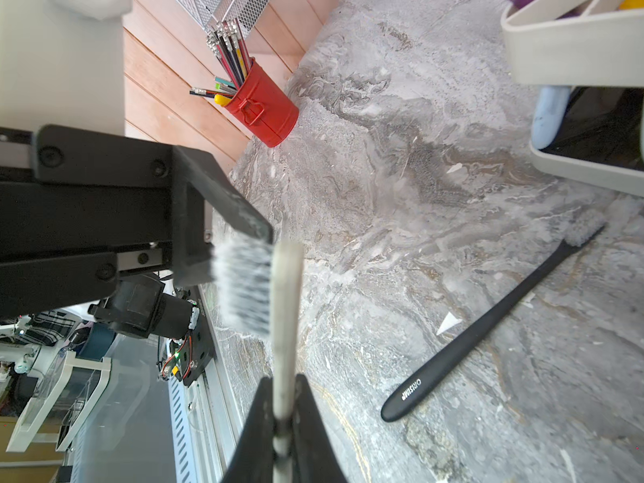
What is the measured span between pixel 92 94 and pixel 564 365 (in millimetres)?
272

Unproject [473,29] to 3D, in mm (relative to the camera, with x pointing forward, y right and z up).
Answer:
(324, 165, 220)

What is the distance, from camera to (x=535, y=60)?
0.155 meters

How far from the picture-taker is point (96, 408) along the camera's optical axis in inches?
22.98

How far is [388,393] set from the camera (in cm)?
22.5

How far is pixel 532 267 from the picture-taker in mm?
205

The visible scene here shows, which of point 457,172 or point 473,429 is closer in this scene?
point 473,429

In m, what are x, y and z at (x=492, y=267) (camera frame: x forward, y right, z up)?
(0.219, 0.123, -0.018)

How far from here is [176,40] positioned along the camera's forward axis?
52.9cm

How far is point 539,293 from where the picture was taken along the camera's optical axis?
0.198 meters

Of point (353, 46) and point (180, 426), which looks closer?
point (180, 426)

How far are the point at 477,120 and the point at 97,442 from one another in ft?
2.720

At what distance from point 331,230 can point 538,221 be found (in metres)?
0.188

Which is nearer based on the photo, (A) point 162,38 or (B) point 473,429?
(B) point 473,429

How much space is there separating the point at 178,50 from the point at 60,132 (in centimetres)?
61.2

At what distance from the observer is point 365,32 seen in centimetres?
47.7

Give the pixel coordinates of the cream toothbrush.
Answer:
(286, 301)

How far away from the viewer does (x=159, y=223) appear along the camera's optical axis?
0.121m
